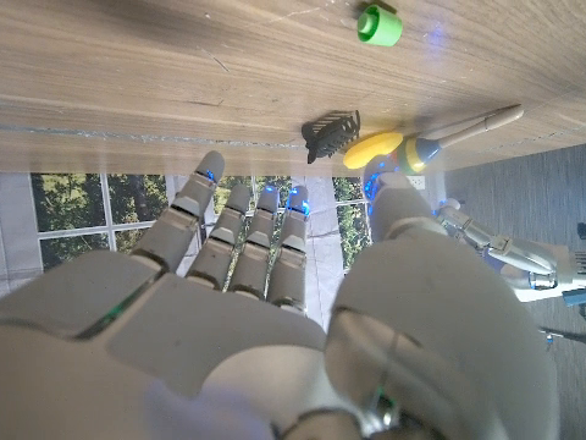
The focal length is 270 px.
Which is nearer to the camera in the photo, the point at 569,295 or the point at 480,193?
the point at 569,295

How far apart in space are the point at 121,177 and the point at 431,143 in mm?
605

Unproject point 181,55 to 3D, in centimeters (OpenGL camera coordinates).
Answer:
(-8.3, 11.2, -20.3)

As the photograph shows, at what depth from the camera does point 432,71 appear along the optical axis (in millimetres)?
263

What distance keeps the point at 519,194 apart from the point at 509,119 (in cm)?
171.3

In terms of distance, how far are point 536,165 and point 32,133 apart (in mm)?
2168

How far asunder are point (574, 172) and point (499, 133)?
1.503 m

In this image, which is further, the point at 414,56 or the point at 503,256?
the point at 503,256

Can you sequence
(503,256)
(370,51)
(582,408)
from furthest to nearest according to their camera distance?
(582,408) → (503,256) → (370,51)

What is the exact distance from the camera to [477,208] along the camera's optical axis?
1902 millimetres

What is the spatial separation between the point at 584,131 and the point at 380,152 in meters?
0.439

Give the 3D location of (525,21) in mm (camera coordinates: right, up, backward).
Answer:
(165, 130, -204)

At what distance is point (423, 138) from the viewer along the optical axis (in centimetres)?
46.8

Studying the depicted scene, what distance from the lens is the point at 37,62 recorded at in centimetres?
19.4

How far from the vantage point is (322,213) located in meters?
0.837

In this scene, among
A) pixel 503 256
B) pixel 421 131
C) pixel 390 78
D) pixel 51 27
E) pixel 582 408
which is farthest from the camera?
pixel 582 408

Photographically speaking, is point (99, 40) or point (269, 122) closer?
point (99, 40)

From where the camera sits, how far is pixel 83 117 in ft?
0.953

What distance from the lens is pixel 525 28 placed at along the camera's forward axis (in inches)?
8.31

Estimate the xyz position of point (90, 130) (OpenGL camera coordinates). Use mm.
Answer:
(-243, 99, -323)

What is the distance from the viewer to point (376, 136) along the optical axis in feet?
1.465

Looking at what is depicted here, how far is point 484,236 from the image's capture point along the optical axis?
13.16 inches

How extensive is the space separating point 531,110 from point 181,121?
1.564 feet
